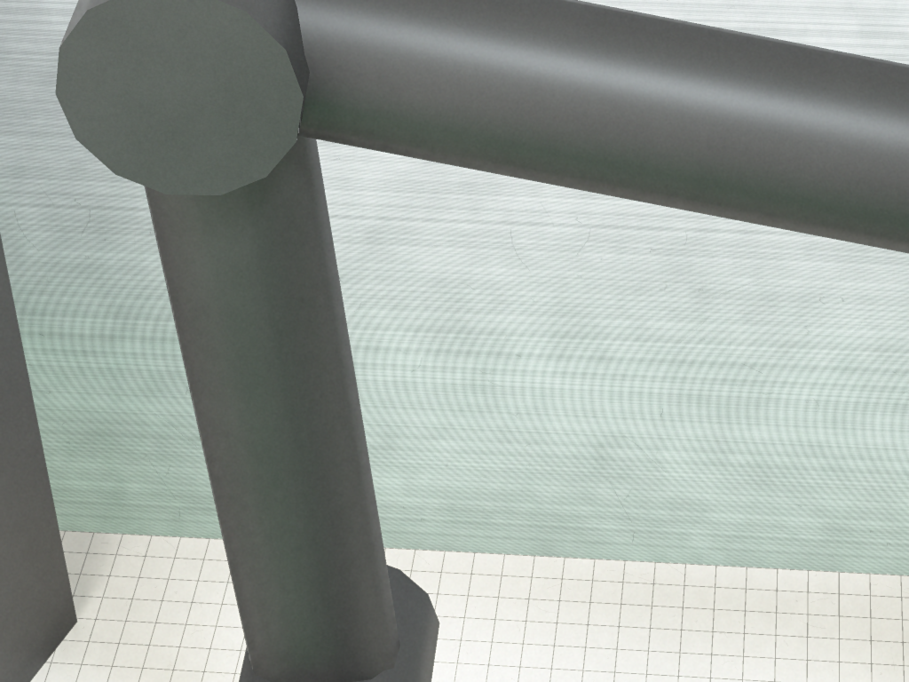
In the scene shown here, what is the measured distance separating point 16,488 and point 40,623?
11.7 cm

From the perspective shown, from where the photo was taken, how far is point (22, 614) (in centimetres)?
159.0

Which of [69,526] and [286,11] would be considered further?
[69,526]

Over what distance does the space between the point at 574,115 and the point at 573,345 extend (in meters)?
0.769

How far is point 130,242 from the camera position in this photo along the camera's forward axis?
5.880 feet

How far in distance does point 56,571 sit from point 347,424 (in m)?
0.480

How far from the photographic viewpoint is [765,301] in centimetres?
175.8

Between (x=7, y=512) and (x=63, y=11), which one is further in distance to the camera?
(x=63, y=11)

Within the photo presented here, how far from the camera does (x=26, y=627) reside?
5.244 feet

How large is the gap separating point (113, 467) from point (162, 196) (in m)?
0.866

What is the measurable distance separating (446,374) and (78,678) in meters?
0.379

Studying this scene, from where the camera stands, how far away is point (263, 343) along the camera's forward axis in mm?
1141

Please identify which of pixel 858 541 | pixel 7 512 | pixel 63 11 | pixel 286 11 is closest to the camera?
pixel 286 11

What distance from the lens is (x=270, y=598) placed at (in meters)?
1.250

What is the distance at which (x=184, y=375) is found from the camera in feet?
6.130

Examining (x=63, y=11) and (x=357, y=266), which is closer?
(x=63, y=11)

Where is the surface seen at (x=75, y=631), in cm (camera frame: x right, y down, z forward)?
(-25.4, 19.5, 165.5)

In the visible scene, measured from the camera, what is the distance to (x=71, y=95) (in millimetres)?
1039

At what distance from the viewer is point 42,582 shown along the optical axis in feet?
5.261

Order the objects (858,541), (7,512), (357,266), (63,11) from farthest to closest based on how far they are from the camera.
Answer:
1. (858,541)
2. (357,266)
3. (63,11)
4. (7,512)

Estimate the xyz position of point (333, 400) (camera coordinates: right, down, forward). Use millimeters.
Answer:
(-58, 28, 1183)

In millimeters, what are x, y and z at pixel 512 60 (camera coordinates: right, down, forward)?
(25, -118, 1040)
